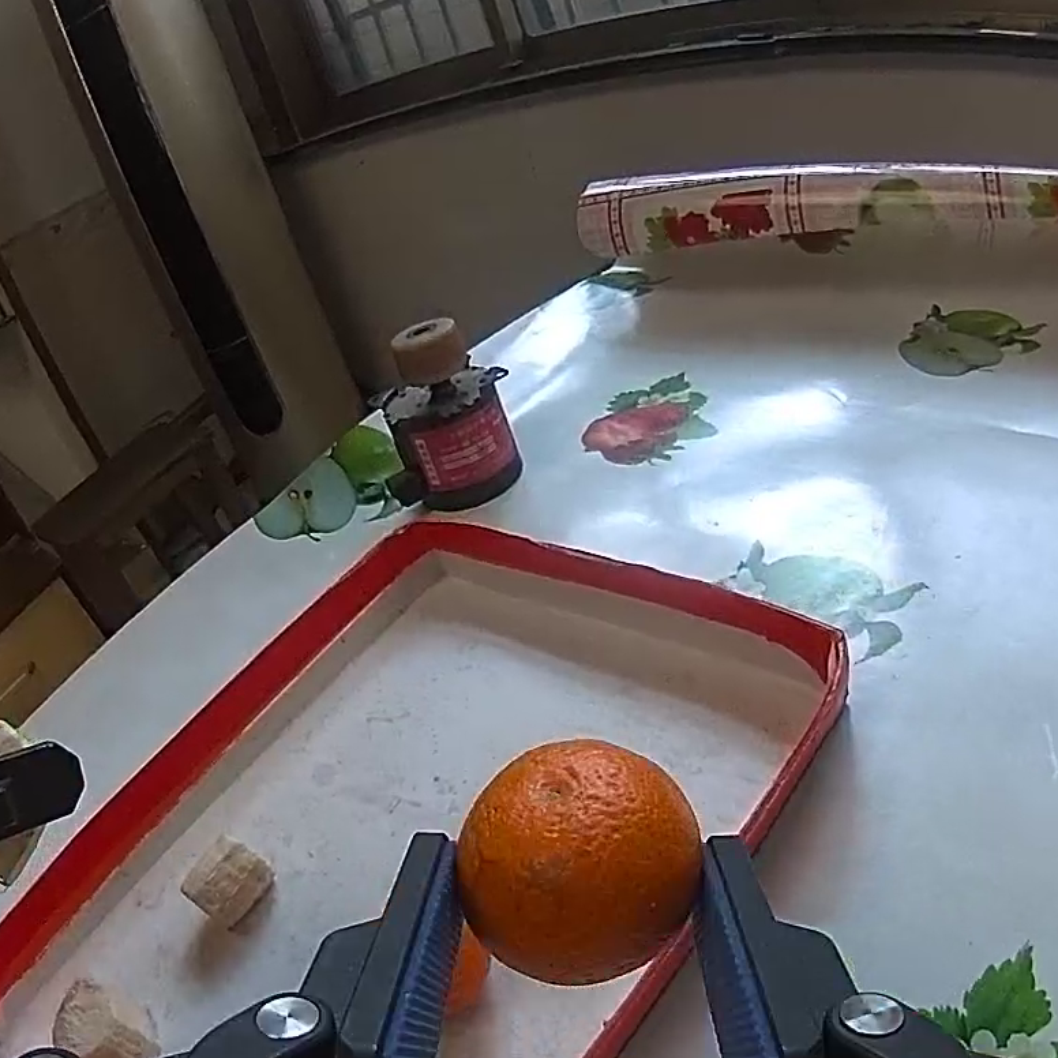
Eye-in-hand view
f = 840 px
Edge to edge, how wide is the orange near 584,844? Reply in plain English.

Side to side, the width of the orange near 584,844 is about 3.4 centimetres.

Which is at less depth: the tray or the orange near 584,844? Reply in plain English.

Depth-wise, of the tray and the orange near 584,844, the nearer is the orange.

